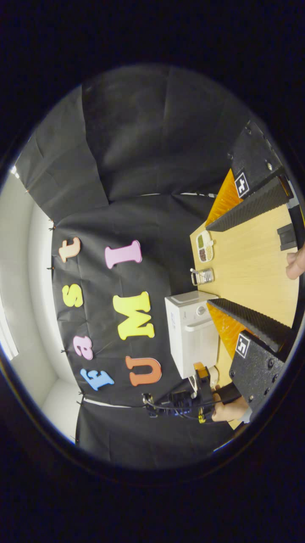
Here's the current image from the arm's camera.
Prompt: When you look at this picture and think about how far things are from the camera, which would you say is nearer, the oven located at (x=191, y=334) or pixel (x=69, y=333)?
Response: The oven located at (x=191, y=334) is in front.

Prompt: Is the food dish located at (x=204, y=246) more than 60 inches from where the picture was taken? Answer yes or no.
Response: no

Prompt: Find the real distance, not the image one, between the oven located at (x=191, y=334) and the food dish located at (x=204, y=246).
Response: The distance is about 17.2 inches.

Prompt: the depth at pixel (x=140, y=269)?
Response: It's about 36.9 inches away.

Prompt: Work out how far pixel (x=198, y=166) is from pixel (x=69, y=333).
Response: 68.1 inches

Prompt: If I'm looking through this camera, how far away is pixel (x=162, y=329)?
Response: Pixel (x=162, y=329) sits about 36.5 inches away.

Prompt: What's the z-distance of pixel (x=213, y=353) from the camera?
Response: Roughly 21.5 inches from the viewpoint.

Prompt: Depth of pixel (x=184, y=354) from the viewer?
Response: Looks like 20.7 inches.

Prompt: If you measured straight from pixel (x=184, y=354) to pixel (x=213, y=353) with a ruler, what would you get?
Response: I get 7.9 inches.

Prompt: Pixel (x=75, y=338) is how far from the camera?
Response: Looks like 34.2 inches.

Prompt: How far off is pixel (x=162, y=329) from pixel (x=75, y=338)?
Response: Around 34.0 inches, point to point.

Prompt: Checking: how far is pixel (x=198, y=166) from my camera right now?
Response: About 26.3 inches.

